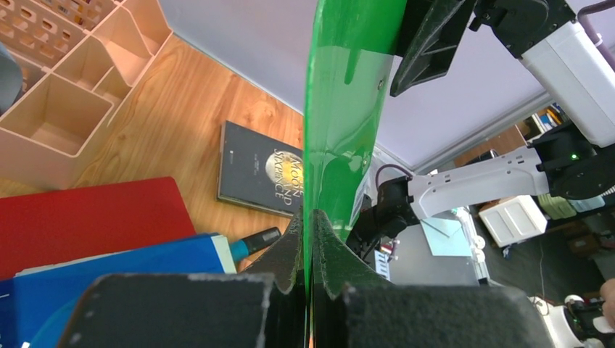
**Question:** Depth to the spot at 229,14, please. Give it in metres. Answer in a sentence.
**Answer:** It's roughly 0.630 meters from the lens.

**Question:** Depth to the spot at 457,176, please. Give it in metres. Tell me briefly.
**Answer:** Somewhere near 0.502 meters.

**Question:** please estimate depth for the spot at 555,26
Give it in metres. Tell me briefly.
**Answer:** About 0.306 meters.

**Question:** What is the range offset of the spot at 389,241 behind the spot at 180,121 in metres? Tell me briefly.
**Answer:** by 0.192 meters

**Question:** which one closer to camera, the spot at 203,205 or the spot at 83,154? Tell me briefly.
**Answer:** the spot at 83,154

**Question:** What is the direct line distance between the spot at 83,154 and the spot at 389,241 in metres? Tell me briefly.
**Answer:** Somewhere around 0.578 meters.

